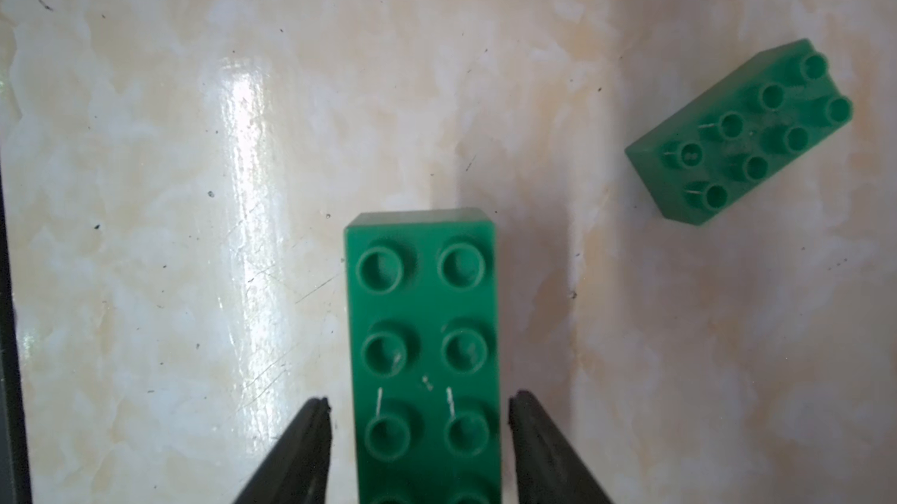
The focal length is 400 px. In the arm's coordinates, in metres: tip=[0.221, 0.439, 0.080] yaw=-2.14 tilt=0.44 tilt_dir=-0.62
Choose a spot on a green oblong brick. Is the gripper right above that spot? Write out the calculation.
Green oblong brick: pixel (425, 336)
Going straight down, the gripper lands at: (423, 423)
Gap right in the picture ≈ 0.001 m
Gap up in the picture ≈ 0.023 m
Picture right, in the arm's axes = (cos(yaw), sin(yaw)) = (cos(-2.14), sin(-2.14)) = (-0.539, -0.842)
Picture up, in the arm's axes = (-sin(yaw), cos(yaw)) = (0.842, -0.539)
Move = gap right × picture right + gap up × picture up = 0.001 × (-0.539, -0.842) + 0.023 × (0.842, -0.539) = (0.019, -0.013) m
Target = tip + move = (0.221, 0.439) + (0.019, -0.013) = (0.240, 0.426) m
Length of the move = √(0.019² + (-0.013)²) = 0.023 m
Lined up (within 0.02 m)? 0.023 ≥ 0.02, so no
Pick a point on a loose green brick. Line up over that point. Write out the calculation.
Loose green brick: pixel (740, 133)
Going straight down, the gripper lands at: (423, 423)
Gap right in the picture ≈ 0.108 m
Gap up in the picture ≈ 0.070 m
Picture right, in the arm's axes = (cos(yaw), sin(yaw)) = (cos(-2.14), sin(-2.14)) = (-0.539, -0.842)
Picture up, in the arm's axes = (-sin(yaw), cos(yaw)) = (0.842, -0.539)
Move = gap right × picture right + gap up × picture up = 0.108 × (-0.539, -0.842) + 0.070 × (0.842, -0.539) = (0.001, -0.129) m
Target = tip + move = (0.221, 0.439) + (0.001, -0.129) = (0.222, 0.310) m
Length of the move = √(0.001² + (-0.129)²) = 0.129 m
Lined up before the move (within 0.02 m)? 0.129 ≥ 0.02, so no
